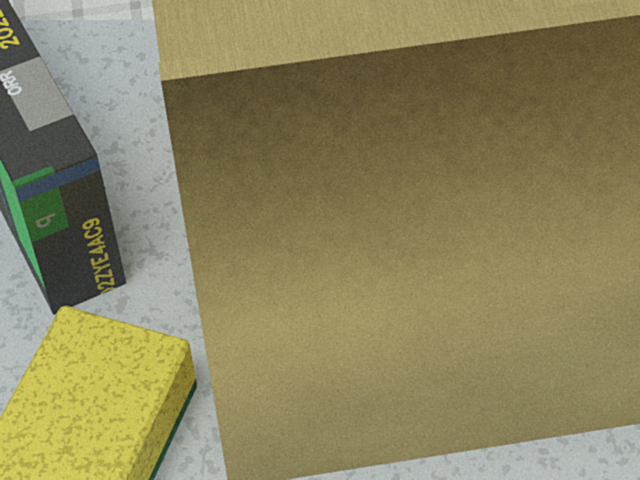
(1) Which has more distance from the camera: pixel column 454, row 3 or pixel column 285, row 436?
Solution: pixel column 285, row 436
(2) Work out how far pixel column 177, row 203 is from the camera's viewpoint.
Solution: 71.5 cm
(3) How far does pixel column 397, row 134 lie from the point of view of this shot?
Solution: 46.2 cm
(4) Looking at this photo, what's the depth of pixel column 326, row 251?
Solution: 50.3 cm
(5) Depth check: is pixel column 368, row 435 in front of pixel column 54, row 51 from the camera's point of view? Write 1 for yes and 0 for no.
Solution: 1
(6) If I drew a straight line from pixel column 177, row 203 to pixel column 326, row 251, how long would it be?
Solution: 22.5 cm
